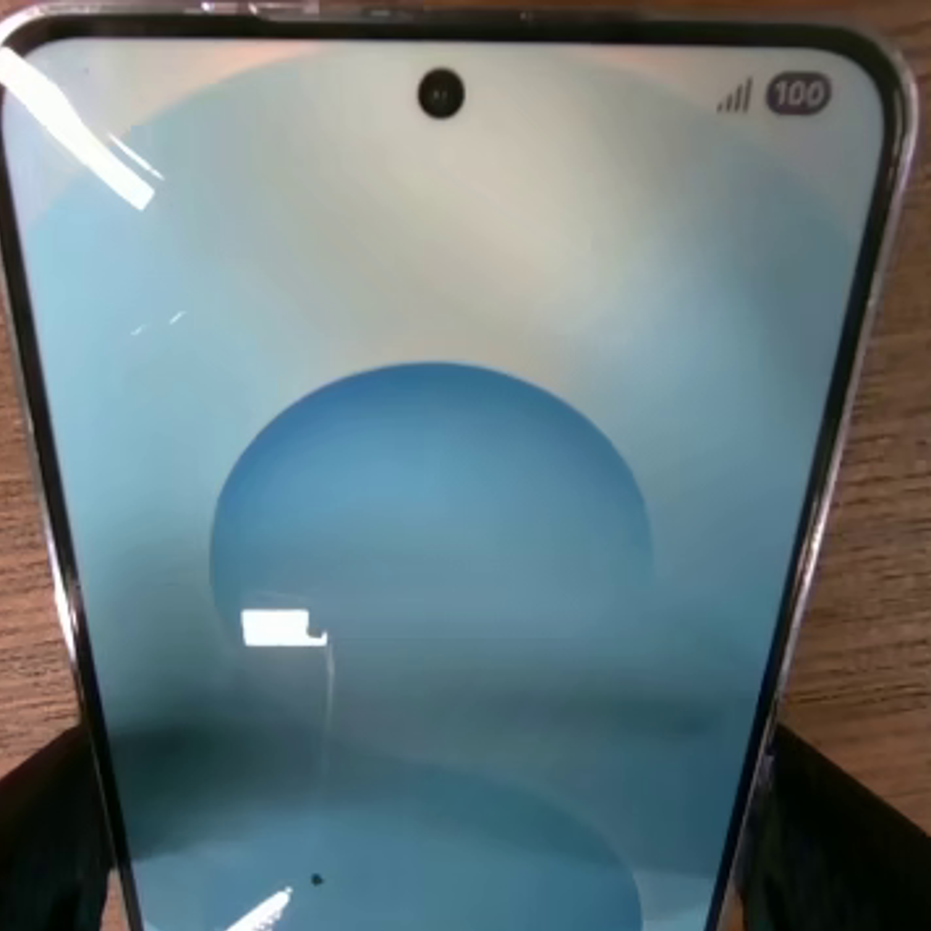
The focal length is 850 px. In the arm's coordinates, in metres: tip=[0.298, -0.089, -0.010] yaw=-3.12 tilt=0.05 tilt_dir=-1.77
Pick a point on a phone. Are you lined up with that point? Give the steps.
Phone: pixel (443, 260)
Spot straight below the gripper: (418, 772)
Error right in the image ≈ 0.002 m
Error up in the image ≈ 0.057 m
Image right, in the arm's axes = (cos(yaw), sin(yaw)) = (cos(-3.12), sin(-3.12)) = (-1.000, -0.022)
Image up, in the arm's axes = (-sin(yaw), cos(yaw)) = (0.022, -1.000)
Move = error right × image right + error up × image up = 0.002 × (-1.000, -0.022) + 0.057 × (0.022, -1.000) = (-0.001, -0.057) m
New position = tip + move = (0.298, -0.089) + (-0.001, -0.057) = (0.297, -0.146) m
Distance to move = √((-0.001)² + (-0.057)²) = 0.057 m
Lined up (within 0.02 m)? 0.057 ≥ 0.02, so no
